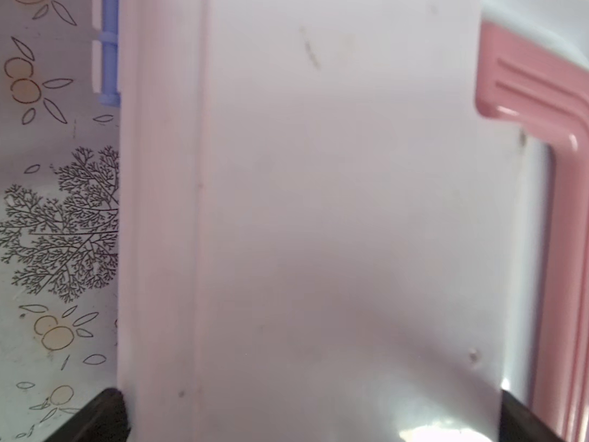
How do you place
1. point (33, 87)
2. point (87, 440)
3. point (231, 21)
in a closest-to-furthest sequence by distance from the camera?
1. point (231, 21)
2. point (87, 440)
3. point (33, 87)

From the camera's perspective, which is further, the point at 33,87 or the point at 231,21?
the point at 33,87

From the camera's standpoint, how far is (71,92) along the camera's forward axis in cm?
15.3

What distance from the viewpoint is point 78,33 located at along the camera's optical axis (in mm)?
152

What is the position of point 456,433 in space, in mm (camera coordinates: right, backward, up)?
(36, -81, -44)

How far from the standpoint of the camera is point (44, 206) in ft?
0.507

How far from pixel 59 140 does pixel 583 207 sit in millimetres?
184

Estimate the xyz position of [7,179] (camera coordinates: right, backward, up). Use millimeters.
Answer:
(-114, -148, 16)

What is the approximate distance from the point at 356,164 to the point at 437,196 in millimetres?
19

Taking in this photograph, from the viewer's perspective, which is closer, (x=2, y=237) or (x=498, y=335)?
(x=498, y=335)

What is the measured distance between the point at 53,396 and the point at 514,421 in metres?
0.177

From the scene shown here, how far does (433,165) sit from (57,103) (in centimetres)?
15.4

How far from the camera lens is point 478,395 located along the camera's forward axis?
0.267ft

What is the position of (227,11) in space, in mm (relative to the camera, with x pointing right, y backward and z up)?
(-10, -55, 31)

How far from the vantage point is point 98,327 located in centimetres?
16.9

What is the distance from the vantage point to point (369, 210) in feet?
0.221

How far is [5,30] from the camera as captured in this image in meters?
0.141

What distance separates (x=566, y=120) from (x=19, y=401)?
21.5cm

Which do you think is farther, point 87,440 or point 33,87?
point 33,87

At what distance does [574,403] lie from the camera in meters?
0.103

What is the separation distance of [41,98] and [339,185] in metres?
0.146

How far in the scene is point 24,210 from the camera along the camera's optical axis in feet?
0.499

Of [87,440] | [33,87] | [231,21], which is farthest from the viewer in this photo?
[33,87]
